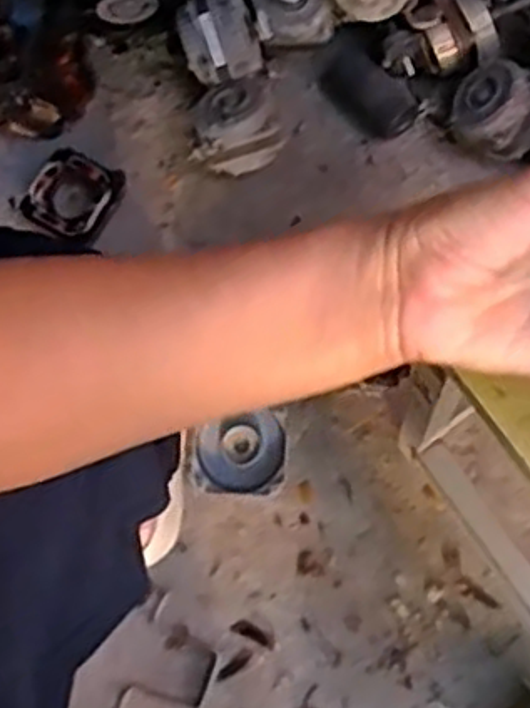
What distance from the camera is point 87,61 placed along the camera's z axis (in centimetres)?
99.1

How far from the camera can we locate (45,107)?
0.936 meters

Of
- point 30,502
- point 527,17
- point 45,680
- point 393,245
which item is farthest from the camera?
point 527,17

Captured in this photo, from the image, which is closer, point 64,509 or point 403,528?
point 64,509

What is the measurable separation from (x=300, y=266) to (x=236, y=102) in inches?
22.91

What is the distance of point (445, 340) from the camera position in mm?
349

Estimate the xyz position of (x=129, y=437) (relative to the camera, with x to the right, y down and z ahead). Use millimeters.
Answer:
(-51, 31, 378)

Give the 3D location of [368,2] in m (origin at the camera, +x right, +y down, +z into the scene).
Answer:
(0.100, -0.342, 0.891)

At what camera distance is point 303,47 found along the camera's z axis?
37.33 inches

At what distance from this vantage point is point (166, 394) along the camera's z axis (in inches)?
14.20

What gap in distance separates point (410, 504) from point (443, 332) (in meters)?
0.535

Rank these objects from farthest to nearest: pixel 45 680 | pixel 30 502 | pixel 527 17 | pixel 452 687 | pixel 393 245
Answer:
pixel 527 17
pixel 452 687
pixel 45 680
pixel 30 502
pixel 393 245

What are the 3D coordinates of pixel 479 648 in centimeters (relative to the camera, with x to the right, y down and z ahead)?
(17.8, 24.1, 81.7)

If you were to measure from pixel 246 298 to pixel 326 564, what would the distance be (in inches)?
21.68

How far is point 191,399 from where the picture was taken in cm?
36.5

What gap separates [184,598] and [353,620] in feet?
0.479

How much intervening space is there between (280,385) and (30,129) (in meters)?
0.672

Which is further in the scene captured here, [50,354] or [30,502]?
[30,502]

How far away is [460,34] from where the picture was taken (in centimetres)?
88.2

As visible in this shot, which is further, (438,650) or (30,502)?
(438,650)

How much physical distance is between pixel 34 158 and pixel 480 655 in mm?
631

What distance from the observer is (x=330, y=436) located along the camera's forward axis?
0.888 m

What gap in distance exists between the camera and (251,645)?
0.848m
